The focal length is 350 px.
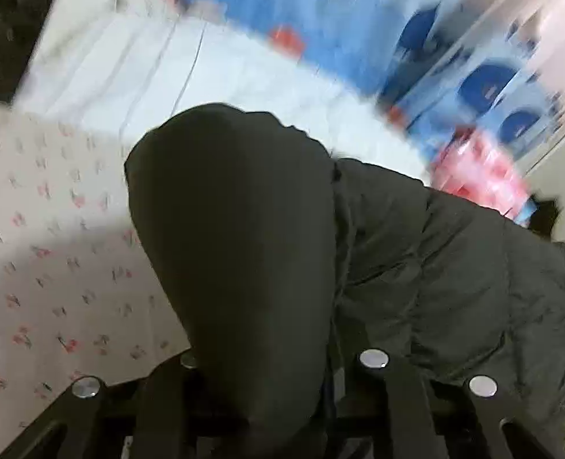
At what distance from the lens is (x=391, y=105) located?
36.92 inches

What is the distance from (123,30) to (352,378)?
1.844 ft

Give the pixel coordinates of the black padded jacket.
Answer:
(426, 256)

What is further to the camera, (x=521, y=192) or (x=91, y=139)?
(x=521, y=192)

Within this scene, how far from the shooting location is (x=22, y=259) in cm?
22.9

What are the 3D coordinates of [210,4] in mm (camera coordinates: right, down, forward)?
(-153, -470, 632)

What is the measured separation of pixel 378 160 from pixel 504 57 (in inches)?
21.09

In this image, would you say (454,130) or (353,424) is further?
(454,130)

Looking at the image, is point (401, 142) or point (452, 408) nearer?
point (452, 408)

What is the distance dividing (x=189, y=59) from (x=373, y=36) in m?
0.532

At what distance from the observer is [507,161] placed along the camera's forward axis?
95.4 cm

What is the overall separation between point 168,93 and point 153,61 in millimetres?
64

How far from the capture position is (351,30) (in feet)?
2.542

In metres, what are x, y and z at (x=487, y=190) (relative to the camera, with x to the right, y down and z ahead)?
(0.556, -0.100, 0.849)

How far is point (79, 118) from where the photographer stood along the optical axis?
1.150 ft

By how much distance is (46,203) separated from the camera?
0.272 m

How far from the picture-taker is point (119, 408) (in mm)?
68

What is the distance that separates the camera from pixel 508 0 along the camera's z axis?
2.222ft
